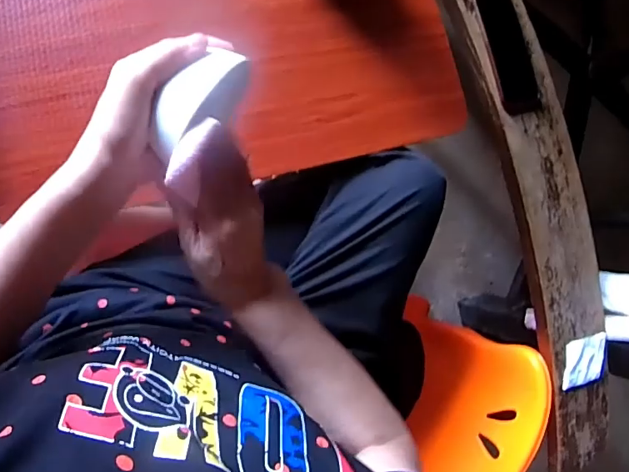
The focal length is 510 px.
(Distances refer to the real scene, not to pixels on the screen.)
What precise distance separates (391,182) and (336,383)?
0.843ft

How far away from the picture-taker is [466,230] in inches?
50.17

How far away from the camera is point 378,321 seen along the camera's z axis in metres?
0.566

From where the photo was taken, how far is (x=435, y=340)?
885 millimetres

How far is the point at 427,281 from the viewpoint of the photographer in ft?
4.260

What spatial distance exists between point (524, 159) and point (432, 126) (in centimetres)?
18.9

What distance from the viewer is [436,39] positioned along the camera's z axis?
617 millimetres

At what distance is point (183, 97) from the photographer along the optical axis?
1.036 ft

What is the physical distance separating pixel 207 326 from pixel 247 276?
0.343 feet

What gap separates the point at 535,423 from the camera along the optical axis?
736 millimetres

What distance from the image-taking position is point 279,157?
541 millimetres

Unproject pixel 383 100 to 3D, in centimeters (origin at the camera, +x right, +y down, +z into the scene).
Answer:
(8.5, -15.6, 59.0)

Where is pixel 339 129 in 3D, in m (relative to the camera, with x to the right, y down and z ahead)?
(0.030, -0.118, 0.570)

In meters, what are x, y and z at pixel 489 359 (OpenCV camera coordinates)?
(0.309, 0.216, 0.838)

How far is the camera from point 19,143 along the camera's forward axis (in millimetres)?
467
